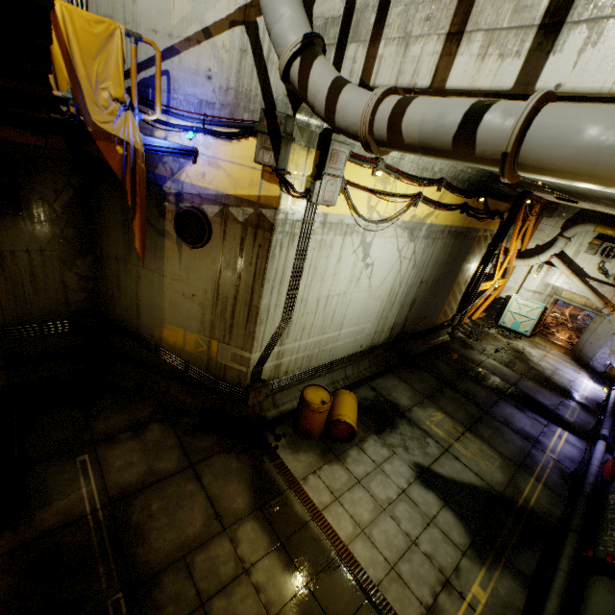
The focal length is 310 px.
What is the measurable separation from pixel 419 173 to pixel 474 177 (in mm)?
3082

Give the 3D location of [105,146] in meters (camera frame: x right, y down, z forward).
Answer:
(-3.13, -2.49, 4.75)

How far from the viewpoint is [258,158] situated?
5.09 m

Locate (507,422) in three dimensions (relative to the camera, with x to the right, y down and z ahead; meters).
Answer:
(6.75, 3.87, 10.36)

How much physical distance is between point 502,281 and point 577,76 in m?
17.9

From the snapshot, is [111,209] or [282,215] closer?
[282,215]

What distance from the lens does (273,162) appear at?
5031 mm

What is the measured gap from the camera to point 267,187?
5.57 meters

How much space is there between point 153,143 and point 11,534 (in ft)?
22.1

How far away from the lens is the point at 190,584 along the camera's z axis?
4.86 metres

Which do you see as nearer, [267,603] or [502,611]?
[267,603]

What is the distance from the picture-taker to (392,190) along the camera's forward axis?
297 inches

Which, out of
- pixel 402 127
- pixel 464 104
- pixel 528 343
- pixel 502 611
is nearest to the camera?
pixel 464 104

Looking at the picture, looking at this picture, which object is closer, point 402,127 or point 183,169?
point 402,127

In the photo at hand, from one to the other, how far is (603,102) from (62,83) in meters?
6.36

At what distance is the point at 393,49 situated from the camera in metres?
3.53

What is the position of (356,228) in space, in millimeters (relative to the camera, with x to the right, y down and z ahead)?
(1183, -1895, 7352)

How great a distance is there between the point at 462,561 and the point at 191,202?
8.89m

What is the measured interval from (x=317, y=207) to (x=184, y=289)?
11.3ft

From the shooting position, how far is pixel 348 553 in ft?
18.9

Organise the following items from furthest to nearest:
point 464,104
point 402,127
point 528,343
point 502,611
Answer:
point 528,343 → point 502,611 → point 402,127 → point 464,104

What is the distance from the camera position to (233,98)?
5.16m

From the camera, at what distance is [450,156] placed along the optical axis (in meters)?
2.79
